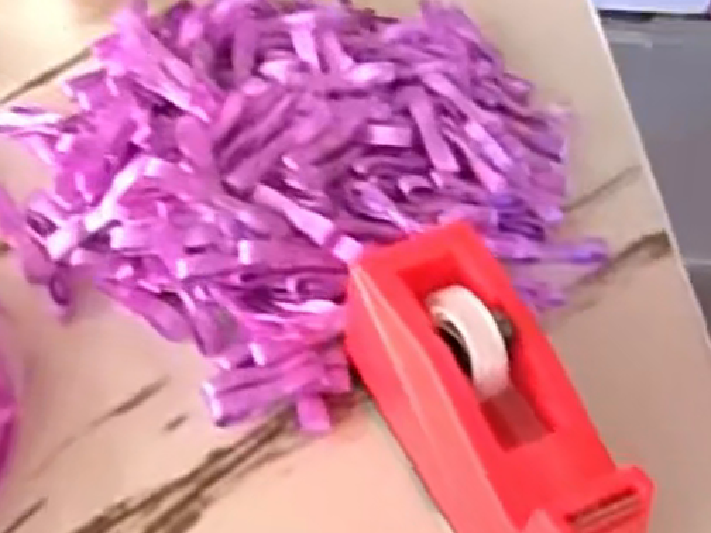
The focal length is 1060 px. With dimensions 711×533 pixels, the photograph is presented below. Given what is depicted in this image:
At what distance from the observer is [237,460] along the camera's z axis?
455 millimetres

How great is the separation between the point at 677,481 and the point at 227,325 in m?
0.207

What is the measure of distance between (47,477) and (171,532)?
0.194 ft

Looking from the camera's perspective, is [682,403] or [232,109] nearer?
[682,403]

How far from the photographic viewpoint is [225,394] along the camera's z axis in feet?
1.536

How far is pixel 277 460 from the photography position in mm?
458

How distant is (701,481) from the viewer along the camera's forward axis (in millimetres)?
456

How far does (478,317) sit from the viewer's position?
415mm

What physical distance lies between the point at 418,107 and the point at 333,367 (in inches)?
6.22

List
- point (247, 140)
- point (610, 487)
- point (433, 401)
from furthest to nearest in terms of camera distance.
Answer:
point (247, 140) → point (433, 401) → point (610, 487)

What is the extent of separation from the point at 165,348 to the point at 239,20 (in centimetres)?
21.5

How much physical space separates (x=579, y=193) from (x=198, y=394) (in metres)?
0.240

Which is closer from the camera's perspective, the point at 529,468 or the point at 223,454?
the point at 529,468

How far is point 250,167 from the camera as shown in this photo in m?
0.515

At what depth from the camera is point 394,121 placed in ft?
1.816

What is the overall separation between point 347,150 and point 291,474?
0.174 meters

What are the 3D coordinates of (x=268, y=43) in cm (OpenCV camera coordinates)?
(-4.9, -12.5, 59.0)

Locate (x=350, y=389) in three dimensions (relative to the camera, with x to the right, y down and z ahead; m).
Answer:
(-0.002, 0.055, 0.474)

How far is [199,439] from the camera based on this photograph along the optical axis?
1.502ft

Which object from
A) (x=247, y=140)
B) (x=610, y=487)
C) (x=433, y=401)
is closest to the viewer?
(x=610, y=487)

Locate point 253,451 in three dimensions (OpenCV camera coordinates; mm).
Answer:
(-44, 80, 458)

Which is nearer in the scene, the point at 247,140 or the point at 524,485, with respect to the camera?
the point at 524,485

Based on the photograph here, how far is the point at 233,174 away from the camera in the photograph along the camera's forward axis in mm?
513
